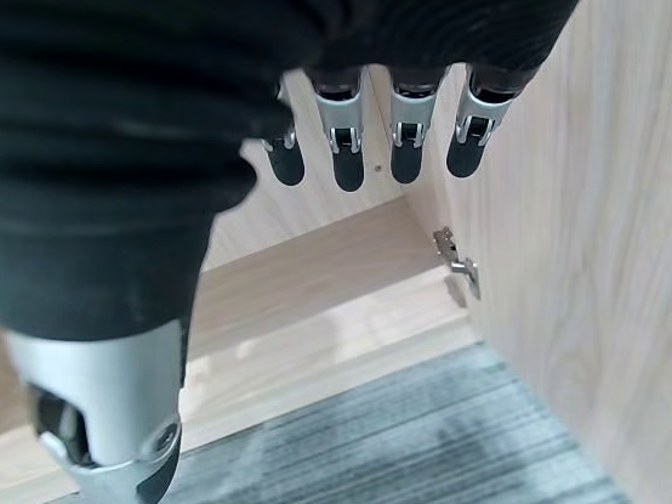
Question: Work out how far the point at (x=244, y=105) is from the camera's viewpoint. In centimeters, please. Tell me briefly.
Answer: The point at (x=244, y=105) appears at a camera distance of 5.6 cm.

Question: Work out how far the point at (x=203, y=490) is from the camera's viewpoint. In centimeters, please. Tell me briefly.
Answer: The point at (x=203, y=490) appears at a camera distance of 46.6 cm.

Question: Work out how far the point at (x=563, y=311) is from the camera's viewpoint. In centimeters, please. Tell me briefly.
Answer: The point at (x=563, y=311) appears at a camera distance of 28.6 cm.

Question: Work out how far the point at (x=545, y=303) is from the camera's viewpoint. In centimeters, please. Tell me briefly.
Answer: The point at (x=545, y=303) appears at a camera distance of 30.4 cm.

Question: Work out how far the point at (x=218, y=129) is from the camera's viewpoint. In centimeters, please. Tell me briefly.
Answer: The point at (x=218, y=129) appears at a camera distance of 5.5 cm.

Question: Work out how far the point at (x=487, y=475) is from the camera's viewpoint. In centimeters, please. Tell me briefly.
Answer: The point at (x=487, y=475) appears at a camera distance of 38.3 cm.

